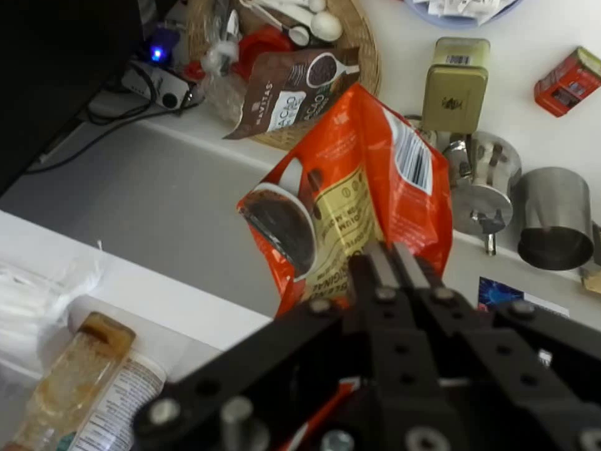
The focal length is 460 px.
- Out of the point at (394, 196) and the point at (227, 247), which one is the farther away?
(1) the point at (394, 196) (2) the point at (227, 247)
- (2) the point at (227, 247)
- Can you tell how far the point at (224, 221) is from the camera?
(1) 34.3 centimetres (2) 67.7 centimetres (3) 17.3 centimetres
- (2) 67.7 centimetres
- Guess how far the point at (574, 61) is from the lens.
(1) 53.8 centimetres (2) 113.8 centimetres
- (1) 53.8 centimetres
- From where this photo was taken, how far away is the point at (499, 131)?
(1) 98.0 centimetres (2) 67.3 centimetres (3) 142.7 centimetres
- (2) 67.3 centimetres
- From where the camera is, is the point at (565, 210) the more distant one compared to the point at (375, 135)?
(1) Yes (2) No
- (1) Yes
